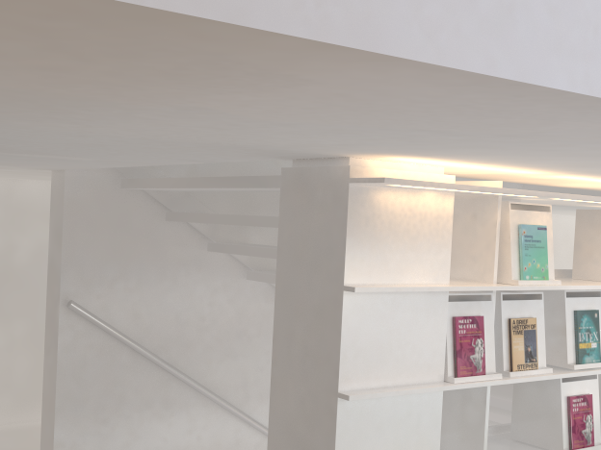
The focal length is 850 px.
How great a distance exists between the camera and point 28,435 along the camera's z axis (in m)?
5.91

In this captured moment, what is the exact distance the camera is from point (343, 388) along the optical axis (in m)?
2.63

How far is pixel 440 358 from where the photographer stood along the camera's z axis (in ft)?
9.52

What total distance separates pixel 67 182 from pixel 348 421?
2.33m

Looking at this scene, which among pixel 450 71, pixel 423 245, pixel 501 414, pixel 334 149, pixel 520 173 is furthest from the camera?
pixel 501 414

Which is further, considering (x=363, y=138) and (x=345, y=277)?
(x=345, y=277)

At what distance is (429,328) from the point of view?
113 inches

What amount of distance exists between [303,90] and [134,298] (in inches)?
136

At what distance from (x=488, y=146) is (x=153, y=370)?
9.98ft

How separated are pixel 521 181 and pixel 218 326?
2109 millimetres

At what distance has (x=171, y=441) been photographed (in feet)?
15.8

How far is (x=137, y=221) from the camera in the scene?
15.1ft

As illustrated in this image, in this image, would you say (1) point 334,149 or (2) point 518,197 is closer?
(1) point 334,149

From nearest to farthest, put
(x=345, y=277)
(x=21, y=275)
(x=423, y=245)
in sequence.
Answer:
1. (x=345, y=277)
2. (x=423, y=245)
3. (x=21, y=275)

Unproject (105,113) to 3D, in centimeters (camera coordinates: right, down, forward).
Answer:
(-41, -23, 176)

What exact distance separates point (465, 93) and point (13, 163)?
3108mm

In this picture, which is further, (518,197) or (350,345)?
(518,197)

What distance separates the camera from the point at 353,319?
8.70ft

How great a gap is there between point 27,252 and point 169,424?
213cm

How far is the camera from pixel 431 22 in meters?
1.08

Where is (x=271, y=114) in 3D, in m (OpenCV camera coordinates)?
(-0.06, -0.21, 1.67)

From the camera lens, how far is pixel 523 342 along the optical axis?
3.17 m

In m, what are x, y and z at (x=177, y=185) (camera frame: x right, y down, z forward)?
(-0.58, -0.19, 4.03)
